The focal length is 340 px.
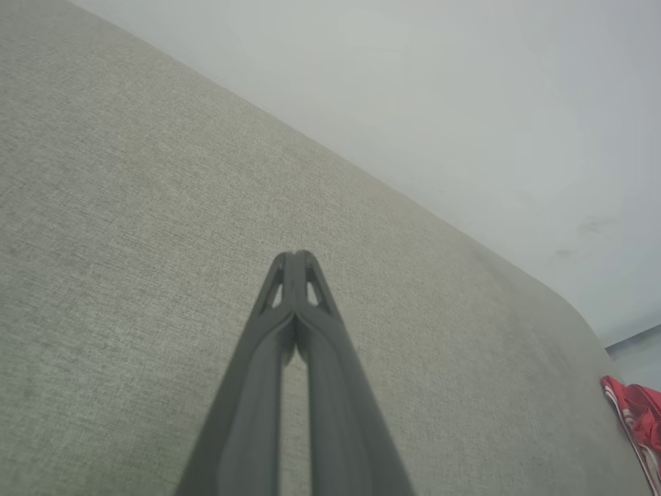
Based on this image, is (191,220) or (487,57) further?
(487,57)

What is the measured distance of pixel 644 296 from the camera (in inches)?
37.52

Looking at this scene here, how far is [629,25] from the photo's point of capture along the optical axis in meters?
0.513

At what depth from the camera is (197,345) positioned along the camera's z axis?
0.188 metres

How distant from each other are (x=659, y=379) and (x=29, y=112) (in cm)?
144.9

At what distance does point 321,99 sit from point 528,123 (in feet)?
1.256

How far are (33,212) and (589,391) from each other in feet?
1.947

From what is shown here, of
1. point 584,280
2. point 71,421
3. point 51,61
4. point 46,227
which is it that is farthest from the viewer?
point 584,280

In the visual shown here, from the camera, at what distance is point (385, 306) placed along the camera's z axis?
29.6cm

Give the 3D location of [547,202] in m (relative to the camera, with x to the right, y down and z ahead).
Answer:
(0.468, -0.098, 0.745)

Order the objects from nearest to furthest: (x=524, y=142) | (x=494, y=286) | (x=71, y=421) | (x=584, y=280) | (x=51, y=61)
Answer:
1. (x=71, y=421)
2. (x=51, y=61)
3. (x=494, y=286)
4. (x=524, y=142)
5. (x=584, y=280)

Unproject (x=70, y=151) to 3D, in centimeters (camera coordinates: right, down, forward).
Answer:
(-17.5, -6.5, 21.2)

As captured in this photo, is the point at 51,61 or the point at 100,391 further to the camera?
the point at 51,61

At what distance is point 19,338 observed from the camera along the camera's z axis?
142 mm

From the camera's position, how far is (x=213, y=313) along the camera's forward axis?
0.203m

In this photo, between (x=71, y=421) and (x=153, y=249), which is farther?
(x=153, y=249)

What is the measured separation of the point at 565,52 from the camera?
1.777 feet

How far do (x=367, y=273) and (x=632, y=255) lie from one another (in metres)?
0.891

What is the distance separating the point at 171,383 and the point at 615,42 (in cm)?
76.2

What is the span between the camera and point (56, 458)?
0.430 ft

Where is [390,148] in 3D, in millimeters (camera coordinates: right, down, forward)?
(117, -196, 663)

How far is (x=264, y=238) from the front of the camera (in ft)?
0.862

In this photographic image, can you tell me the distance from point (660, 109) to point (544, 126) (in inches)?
8.02
